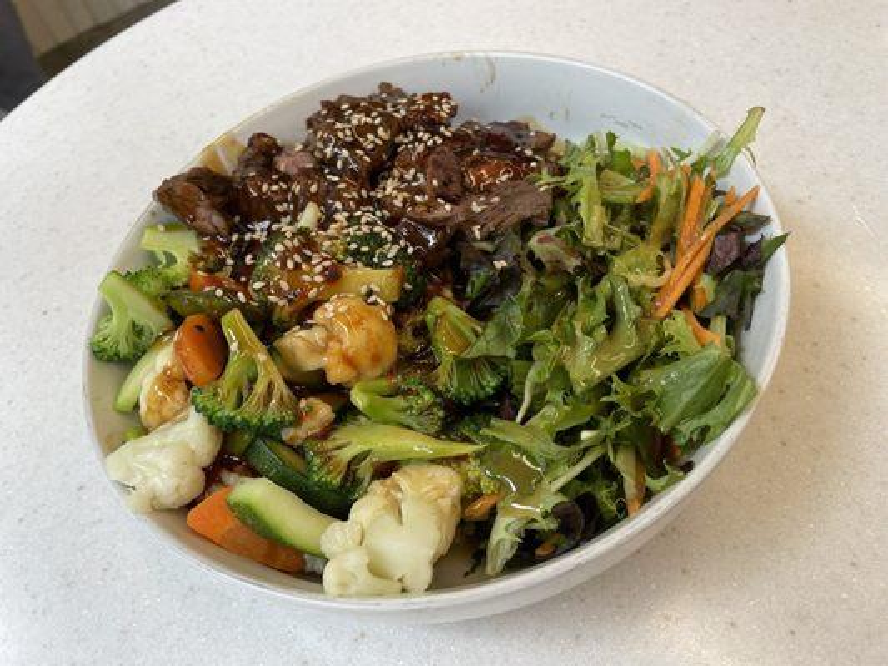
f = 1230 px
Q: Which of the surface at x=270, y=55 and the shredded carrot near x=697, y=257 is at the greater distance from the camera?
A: The surface at x=270, y=55
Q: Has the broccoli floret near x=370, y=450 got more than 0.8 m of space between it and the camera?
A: No
